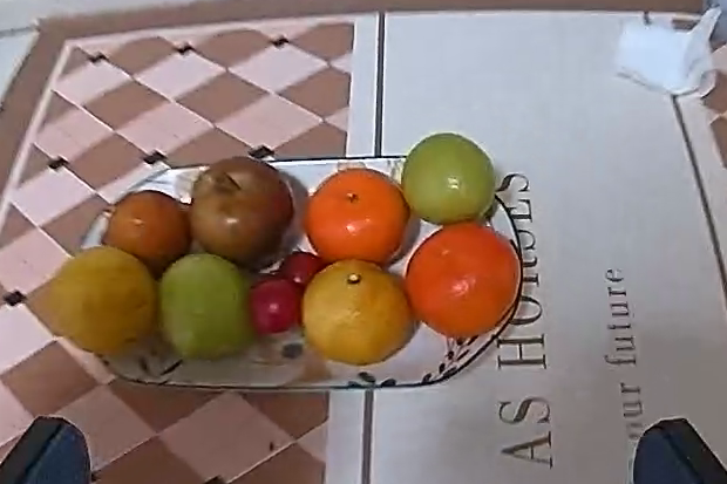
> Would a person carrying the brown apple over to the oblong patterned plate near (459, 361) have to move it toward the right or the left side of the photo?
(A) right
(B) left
(A) right
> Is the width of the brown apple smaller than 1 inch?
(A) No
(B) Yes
(A) No
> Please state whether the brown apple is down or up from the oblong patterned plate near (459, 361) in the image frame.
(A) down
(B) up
(B) up
